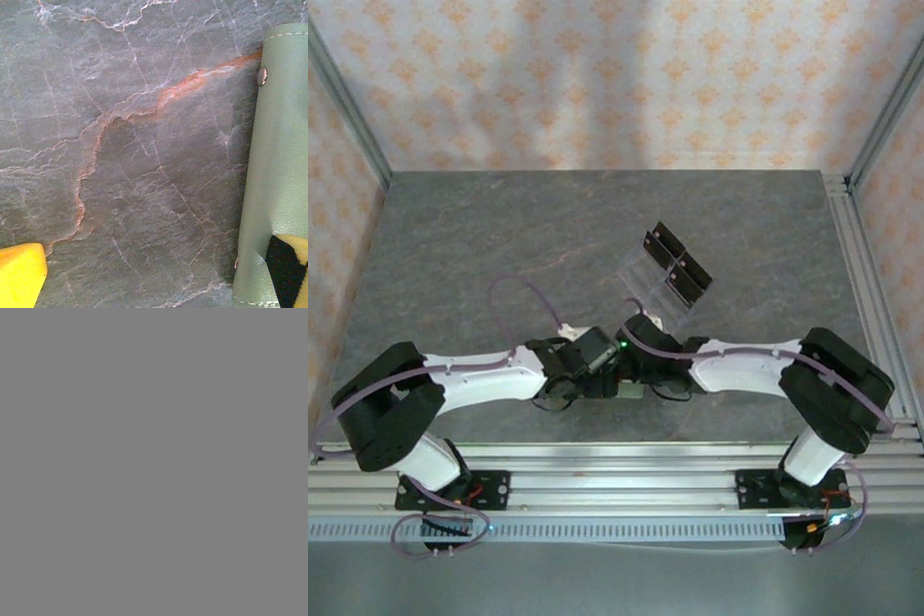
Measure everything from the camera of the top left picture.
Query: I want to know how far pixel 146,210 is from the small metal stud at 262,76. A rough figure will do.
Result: Approx. 7 cm.
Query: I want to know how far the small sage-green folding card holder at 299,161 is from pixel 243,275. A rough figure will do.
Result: Approx. 5 cm.
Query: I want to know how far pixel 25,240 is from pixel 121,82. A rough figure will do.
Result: Approx. 7 cm.
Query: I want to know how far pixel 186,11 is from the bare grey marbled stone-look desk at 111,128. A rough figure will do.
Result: Approx. 5 cm.
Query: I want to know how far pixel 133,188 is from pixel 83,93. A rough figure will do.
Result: Approx. 4 cm.
